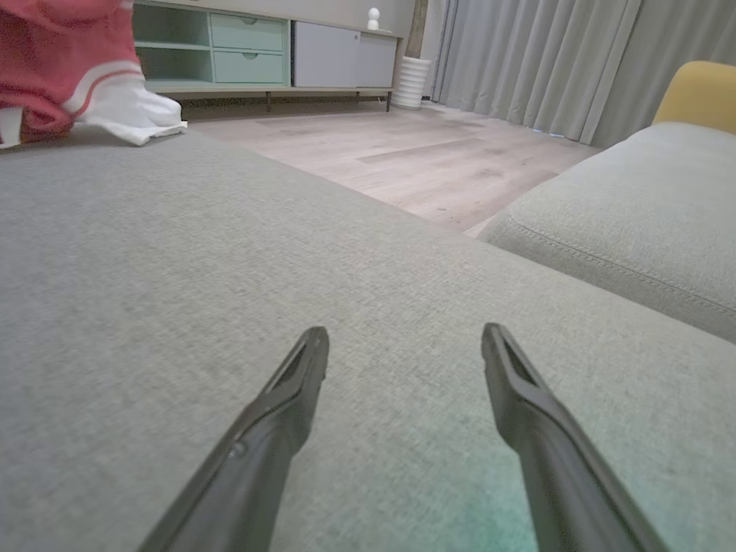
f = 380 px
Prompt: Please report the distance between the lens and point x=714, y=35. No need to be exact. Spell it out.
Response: Two hundred thirty-six centimetres.

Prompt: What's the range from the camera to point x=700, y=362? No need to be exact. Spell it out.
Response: Seventeen centimetres.

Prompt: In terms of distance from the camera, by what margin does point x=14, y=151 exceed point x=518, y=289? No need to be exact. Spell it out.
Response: Ten centimetres.

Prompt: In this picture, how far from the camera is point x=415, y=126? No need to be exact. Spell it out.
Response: Two hundred sixty-four centimetres.

